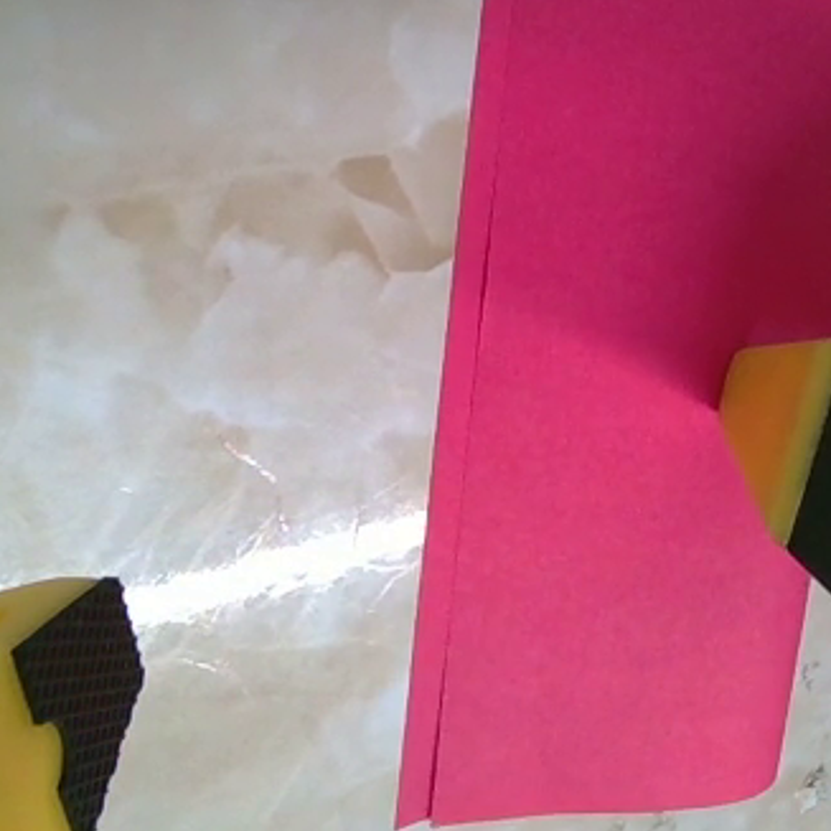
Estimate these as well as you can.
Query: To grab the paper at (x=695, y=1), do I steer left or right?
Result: Looks like right.
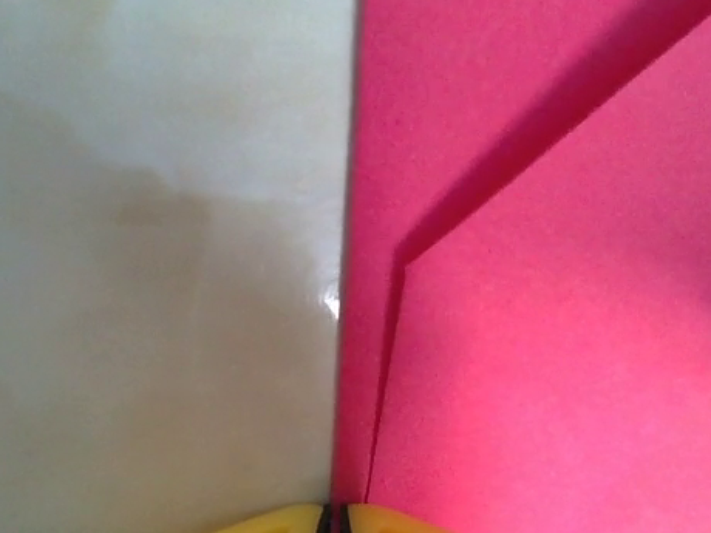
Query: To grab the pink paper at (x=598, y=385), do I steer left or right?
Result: Looks like right.
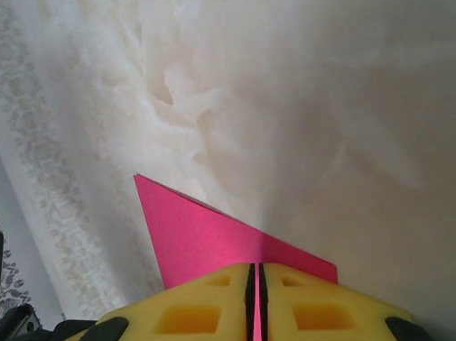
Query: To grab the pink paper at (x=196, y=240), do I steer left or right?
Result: Looks like left.
